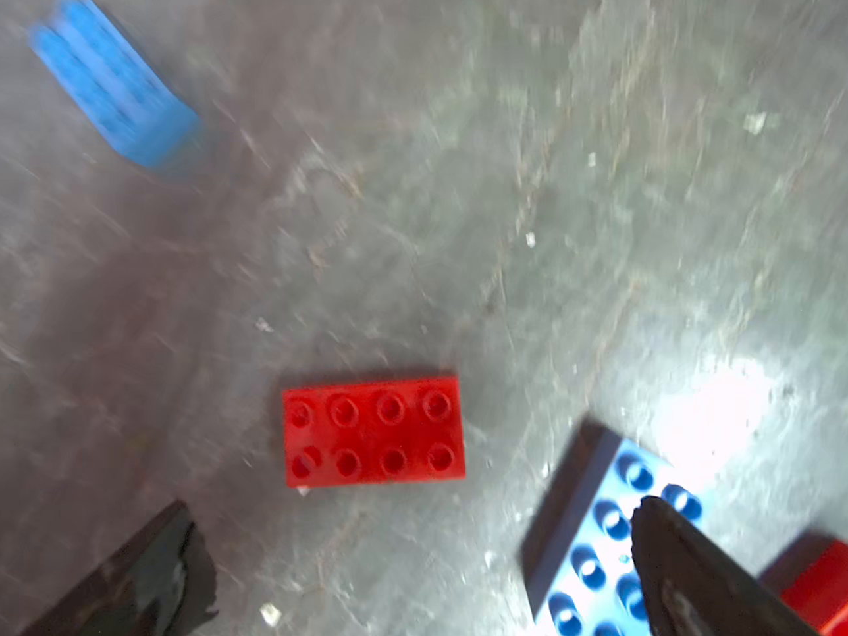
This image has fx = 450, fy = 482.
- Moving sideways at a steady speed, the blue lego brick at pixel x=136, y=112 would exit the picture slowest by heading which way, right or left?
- Right.
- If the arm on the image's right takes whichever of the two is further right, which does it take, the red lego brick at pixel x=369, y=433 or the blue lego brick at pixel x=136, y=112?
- The red lego brick.
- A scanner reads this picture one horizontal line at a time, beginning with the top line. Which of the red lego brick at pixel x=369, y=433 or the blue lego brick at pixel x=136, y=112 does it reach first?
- The blue lego brick.
